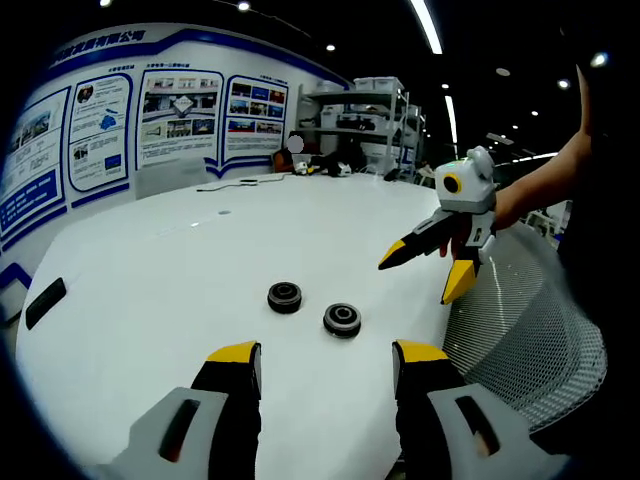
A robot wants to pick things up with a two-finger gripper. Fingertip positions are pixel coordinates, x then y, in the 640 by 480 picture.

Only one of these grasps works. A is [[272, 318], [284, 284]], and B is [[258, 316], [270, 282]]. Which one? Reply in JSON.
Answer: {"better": "A", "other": "slips"}

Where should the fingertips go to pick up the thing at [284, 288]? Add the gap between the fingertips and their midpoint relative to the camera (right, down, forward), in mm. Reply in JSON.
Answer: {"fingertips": [[260, 301], [309, 300]], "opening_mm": 63, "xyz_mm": [-52, 71, 262]}

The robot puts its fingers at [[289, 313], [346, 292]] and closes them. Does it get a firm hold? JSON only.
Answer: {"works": false, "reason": "misses"}

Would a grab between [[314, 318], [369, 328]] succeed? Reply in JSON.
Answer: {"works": true}

